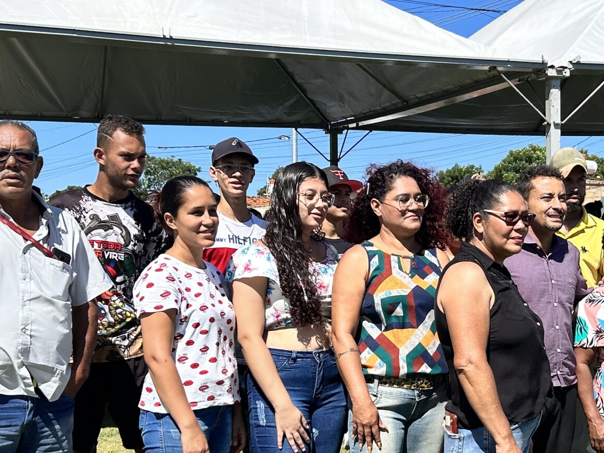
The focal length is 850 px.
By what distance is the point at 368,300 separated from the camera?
3.07 m

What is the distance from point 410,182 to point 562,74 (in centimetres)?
459

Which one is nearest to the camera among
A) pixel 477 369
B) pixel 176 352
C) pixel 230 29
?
pixel 477 369

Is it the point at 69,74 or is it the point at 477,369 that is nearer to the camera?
the point at 477,369

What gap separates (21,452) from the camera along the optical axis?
10.5 feet

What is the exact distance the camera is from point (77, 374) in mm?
3288

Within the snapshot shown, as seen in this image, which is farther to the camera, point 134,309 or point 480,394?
point 134,309

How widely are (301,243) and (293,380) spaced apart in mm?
535

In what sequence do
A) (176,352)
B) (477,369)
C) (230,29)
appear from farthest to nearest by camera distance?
(230,29)
(176,352)
(477,369)

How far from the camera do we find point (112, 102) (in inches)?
445

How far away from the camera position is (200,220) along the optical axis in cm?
319

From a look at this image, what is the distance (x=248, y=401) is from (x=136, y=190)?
1414mm

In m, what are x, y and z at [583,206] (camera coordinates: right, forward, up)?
(1.59, 4.71, 0.12)

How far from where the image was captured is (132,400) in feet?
13.0

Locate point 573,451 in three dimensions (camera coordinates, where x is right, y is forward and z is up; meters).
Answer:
(1.31, 3.94, -1.09)

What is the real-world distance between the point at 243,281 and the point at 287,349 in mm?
313

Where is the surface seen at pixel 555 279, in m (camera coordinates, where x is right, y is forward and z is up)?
(1.14, 3.75, -0.24)

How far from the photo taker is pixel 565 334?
3754 mm

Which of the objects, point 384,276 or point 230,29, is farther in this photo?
point 230,29

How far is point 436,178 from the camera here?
10.8 feet

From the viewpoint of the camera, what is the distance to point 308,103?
1168 cm

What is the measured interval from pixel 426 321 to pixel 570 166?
215cm

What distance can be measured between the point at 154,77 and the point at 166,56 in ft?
1.85
